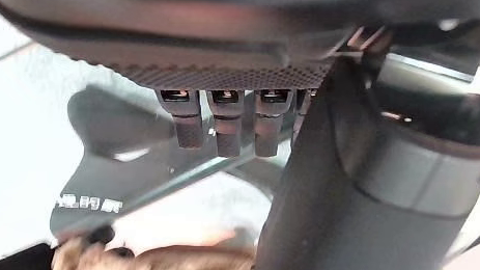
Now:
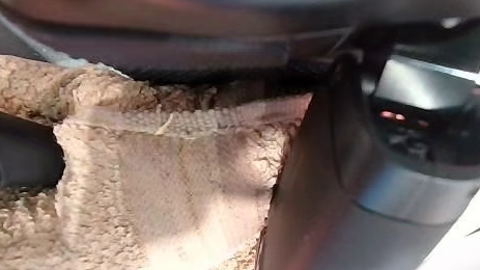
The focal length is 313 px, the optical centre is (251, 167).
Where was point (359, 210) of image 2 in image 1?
on the gripper
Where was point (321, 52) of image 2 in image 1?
on the gripper
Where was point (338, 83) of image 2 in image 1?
on the gripper
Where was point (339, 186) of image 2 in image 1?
on the gripper
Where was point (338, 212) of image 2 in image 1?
on the gripper
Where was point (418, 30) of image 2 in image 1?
on the gripper
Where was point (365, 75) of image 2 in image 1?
on the gripper
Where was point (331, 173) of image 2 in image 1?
on the gripper
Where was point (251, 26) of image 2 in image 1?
on the gripper
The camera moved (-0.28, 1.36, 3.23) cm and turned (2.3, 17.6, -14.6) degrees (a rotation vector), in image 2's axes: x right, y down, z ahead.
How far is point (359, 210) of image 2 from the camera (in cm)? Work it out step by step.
Same point in image 1: it moves with the camera, so can't triangulate
Depth: about 6.1 cm
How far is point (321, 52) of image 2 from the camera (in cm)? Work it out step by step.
Same point in image 1: it moves with the camera, so can't triangulate
Depth: about 6.4 cm
